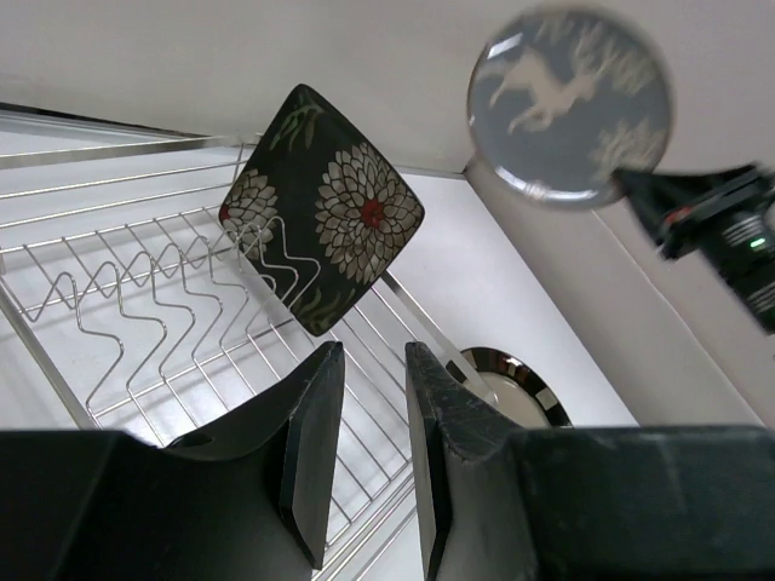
Operator: The floral plate at (313,174) left of the gripper?
Robot: Yes.
Operator: What's the forward offset of the floral plate at (313,174) from the fingertips along the tool axis? No need to be exact.
Robot: Roughly 31cm.
